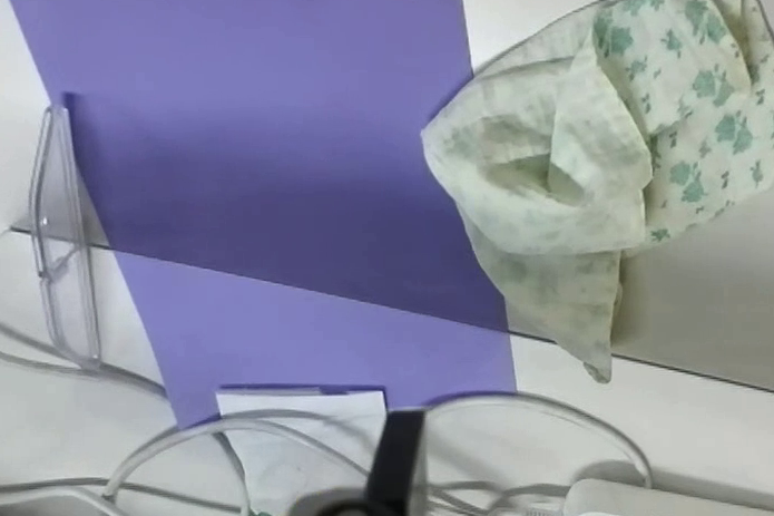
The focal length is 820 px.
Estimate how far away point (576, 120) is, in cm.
44.5
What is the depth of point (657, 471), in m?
0.633
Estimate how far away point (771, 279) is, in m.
0.538
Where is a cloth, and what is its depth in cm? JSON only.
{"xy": [618, 127], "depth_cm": 44.4}
